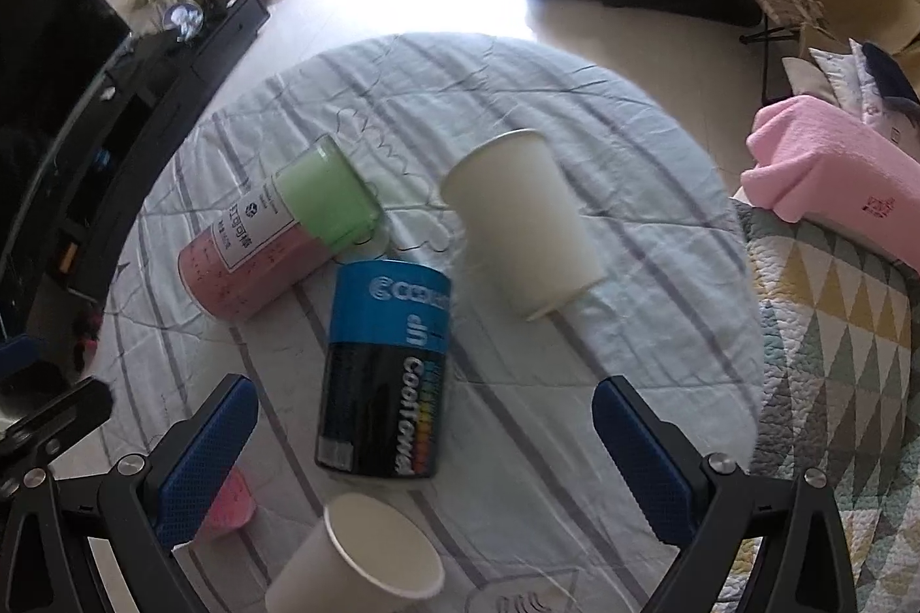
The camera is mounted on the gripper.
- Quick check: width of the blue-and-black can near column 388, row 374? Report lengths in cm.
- Around 5.8 cm
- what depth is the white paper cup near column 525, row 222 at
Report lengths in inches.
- Around 7.6 in
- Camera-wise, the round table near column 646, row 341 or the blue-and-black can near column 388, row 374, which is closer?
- The blue-and-black can
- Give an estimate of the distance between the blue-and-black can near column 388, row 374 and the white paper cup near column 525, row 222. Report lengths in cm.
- Around 9.7 cm
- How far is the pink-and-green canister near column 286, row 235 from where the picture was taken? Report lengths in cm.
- Around 22.1 cm
